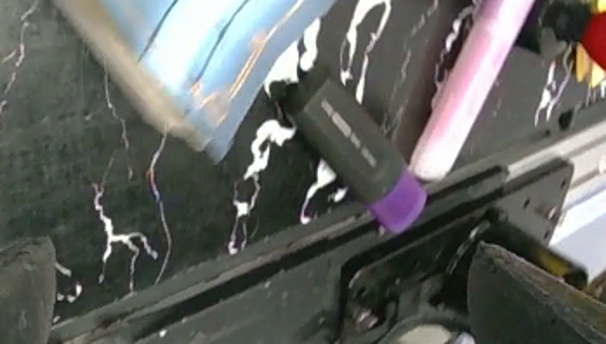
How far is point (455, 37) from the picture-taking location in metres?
0.338

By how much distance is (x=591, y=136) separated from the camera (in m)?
0.502

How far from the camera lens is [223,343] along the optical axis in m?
0.329

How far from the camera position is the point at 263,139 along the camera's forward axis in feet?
0.931

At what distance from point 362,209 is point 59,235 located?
155mm

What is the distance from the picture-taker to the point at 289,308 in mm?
352

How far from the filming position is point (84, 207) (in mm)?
241

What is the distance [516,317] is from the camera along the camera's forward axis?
0.404 feet

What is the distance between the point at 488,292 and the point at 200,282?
0.180 meters

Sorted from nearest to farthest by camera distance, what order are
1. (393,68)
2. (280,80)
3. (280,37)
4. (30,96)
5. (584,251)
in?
(30,96), (280,37), (280,80), (393,68), (584,251)

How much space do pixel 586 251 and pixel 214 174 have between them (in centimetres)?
41.1

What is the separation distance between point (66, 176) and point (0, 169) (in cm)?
2.2

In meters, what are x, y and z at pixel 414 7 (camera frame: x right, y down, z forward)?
(0.045, -0.067, 0.308)

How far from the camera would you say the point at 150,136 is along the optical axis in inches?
9.68

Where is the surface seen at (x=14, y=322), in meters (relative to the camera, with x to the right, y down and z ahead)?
(-0.049, 0.025, 0.125)

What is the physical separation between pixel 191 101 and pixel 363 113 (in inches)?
3.85

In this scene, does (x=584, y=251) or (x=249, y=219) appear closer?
(x=249, y=219)

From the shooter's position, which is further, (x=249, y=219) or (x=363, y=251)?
(x=363, y=251)

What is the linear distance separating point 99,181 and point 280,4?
0.264 feet

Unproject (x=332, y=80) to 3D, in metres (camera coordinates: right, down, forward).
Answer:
(0.011, -0.034, 0.281)

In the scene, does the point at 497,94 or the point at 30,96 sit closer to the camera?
the point at 30,96

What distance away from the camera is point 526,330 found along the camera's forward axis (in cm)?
11.8

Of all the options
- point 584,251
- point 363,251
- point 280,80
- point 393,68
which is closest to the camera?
point 280,80
